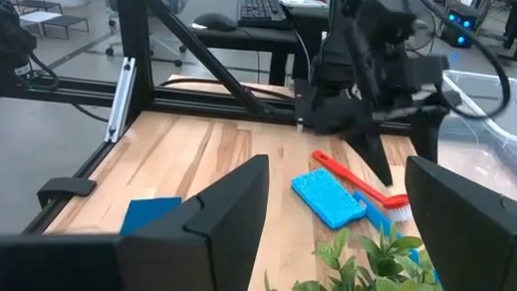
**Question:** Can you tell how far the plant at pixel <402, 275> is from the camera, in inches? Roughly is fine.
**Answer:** About 10 inches from the camera.

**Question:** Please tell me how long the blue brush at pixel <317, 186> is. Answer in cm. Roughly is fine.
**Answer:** Around 10 centimeters long.

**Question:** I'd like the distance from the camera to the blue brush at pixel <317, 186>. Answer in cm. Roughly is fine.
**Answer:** 50 centimeters from the camera.

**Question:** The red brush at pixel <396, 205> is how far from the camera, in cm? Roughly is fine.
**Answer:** It's roughly 48 centimeters from the lens.

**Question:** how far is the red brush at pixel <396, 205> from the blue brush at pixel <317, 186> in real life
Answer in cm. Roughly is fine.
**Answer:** My estimate is 12 centimeters.

